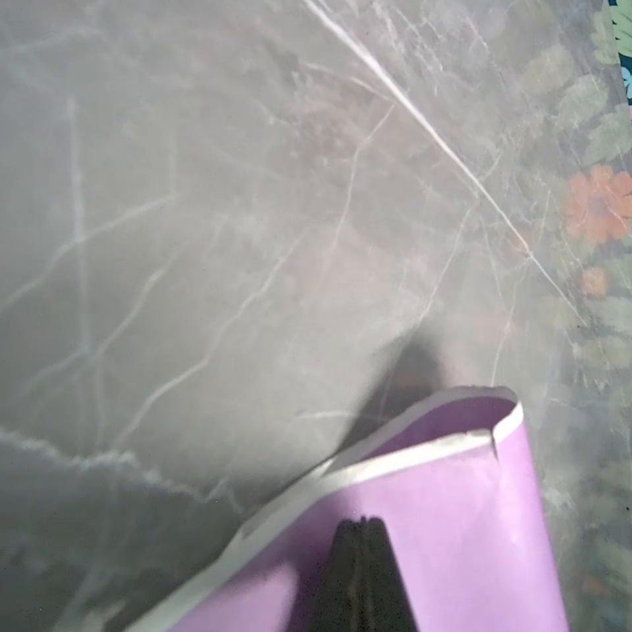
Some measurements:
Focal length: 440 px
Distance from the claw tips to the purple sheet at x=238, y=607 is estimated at 3.2 cm.
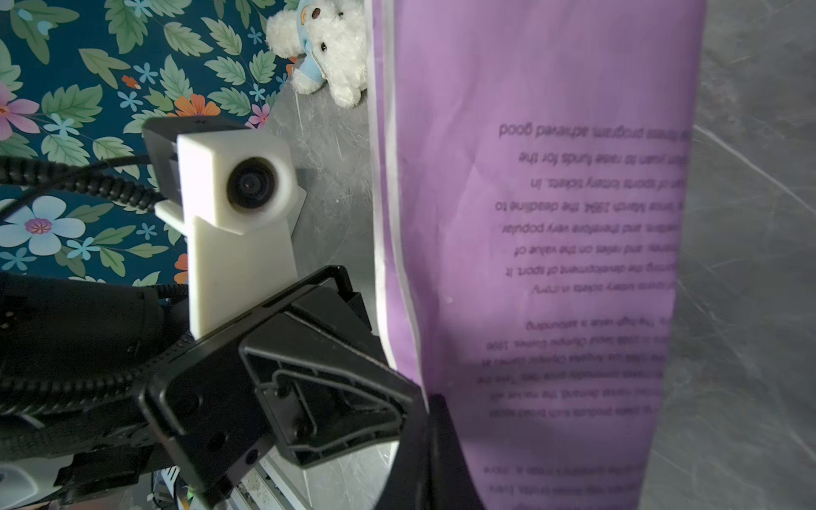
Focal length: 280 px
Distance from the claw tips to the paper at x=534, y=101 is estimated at 9.2 cm.
